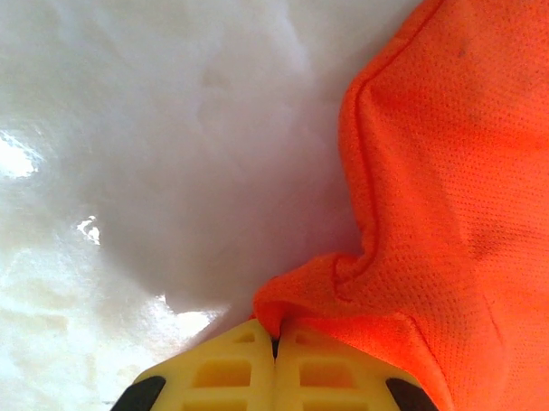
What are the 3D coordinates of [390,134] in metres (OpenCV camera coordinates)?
(0.028, -0.018, 0.088)

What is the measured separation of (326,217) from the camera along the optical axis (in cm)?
9.7

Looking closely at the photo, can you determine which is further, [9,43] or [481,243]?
[481,243]

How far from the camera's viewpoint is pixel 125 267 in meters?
0.090

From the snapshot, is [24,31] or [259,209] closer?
[24,31]

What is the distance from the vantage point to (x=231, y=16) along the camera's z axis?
0.250 ft

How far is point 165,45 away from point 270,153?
0.033 metres

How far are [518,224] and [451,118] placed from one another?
1.67 inches

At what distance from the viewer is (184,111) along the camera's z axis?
0.081m

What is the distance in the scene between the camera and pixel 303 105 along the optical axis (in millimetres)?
85

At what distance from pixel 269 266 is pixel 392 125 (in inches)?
1.91

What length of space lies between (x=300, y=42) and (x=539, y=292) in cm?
10.8

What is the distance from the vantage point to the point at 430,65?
0.084 metres

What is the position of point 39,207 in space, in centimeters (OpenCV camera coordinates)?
(-5.4, 0.0, 8.1)

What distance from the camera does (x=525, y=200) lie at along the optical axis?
4.09 inches

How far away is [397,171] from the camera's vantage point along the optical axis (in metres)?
0.088

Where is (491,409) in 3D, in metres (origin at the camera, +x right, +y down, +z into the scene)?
(0.076, 0.071, 0.122)

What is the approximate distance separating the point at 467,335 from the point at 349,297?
1.59 inches

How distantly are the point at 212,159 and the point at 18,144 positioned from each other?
0.042 metres

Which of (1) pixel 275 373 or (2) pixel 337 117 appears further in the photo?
(2) pixel 337 117

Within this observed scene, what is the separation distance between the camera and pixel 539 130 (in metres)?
0.093
